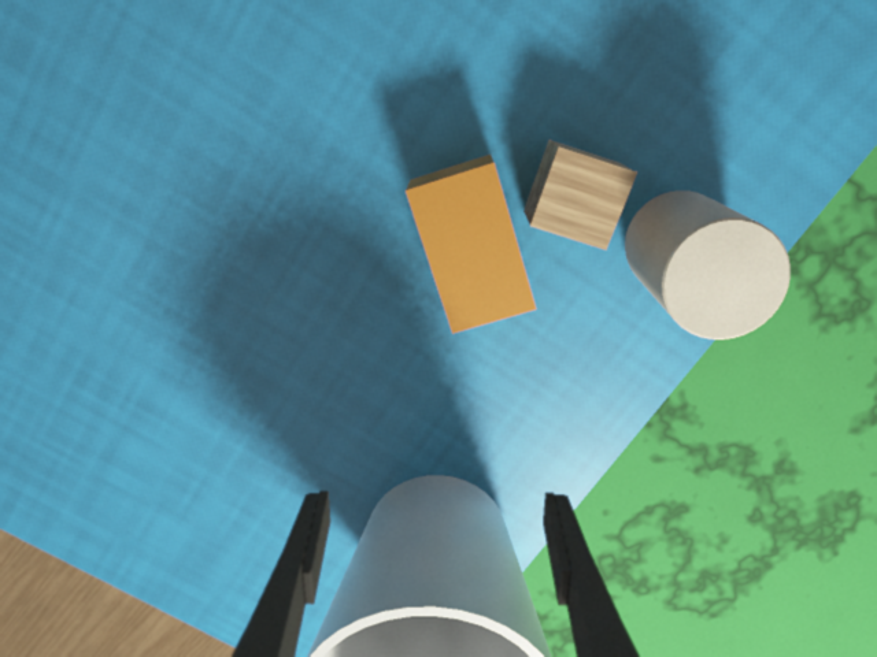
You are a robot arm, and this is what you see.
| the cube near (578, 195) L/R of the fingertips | right |
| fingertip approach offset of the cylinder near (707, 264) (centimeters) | 7.5 |
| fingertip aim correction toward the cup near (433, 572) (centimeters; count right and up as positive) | [-0.1, -6.2] |
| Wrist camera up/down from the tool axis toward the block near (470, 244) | up |
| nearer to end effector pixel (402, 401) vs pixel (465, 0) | pixel (402, 401) |
